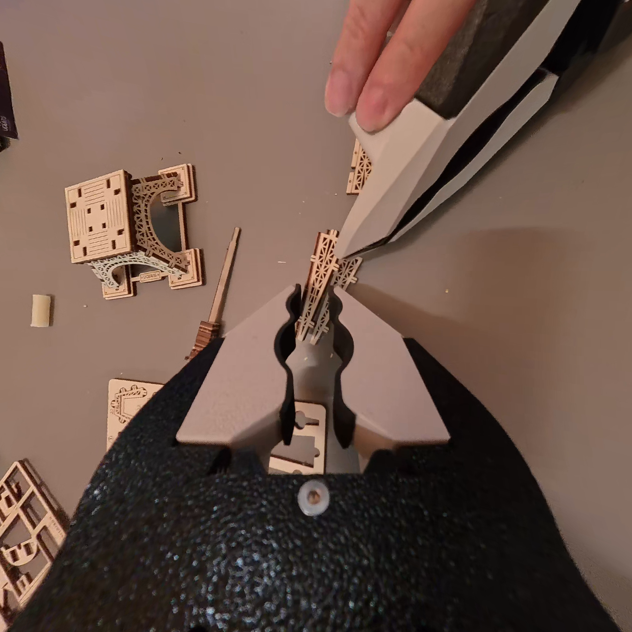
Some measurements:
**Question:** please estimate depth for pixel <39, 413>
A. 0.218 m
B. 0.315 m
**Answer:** A

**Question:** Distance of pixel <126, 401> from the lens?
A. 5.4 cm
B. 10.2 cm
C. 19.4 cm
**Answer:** C

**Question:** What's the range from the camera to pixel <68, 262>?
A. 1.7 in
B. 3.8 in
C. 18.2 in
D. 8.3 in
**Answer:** D

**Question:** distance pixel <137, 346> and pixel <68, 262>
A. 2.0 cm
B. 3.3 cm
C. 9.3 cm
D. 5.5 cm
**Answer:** C

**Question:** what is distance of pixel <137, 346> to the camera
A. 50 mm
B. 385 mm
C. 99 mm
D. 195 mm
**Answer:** D

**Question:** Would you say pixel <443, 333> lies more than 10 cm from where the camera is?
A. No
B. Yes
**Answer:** B

